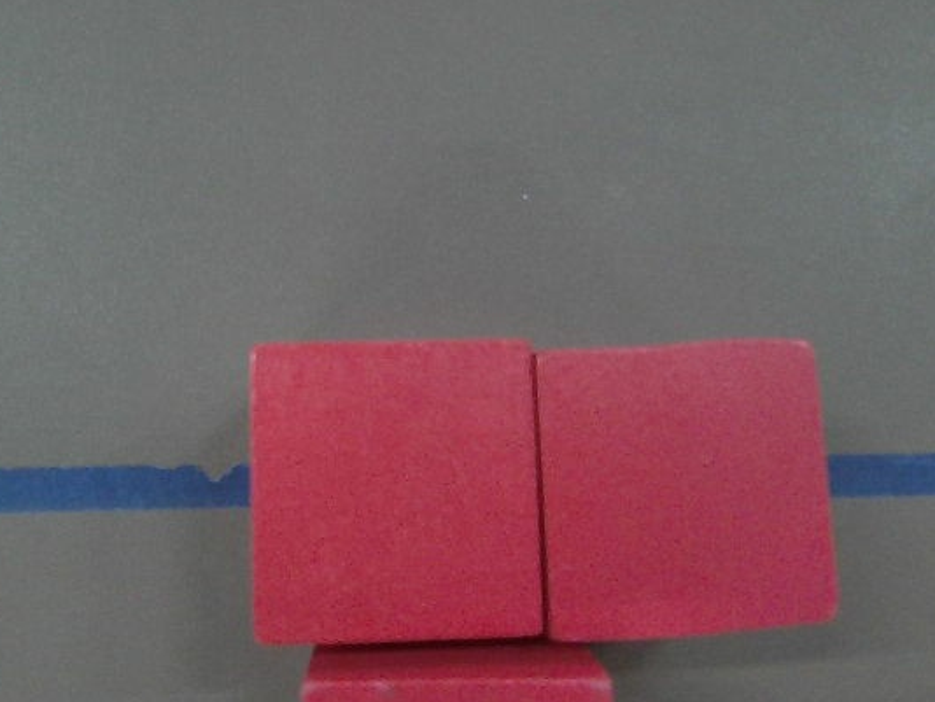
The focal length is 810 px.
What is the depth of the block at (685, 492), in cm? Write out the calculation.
Real size ~ 5.0 cm
Opposite edges: (676, 345), (694, 633)
Size in pixels = sqrt((694 - 676)**2 + (633 - 345)**2) = 289 px
Depth = focal length * real size / size in pixels = 810 * 5.0 / 289 = 14.0 cm
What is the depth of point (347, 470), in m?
0.14
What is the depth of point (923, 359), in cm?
19.7
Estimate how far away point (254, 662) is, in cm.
18.2
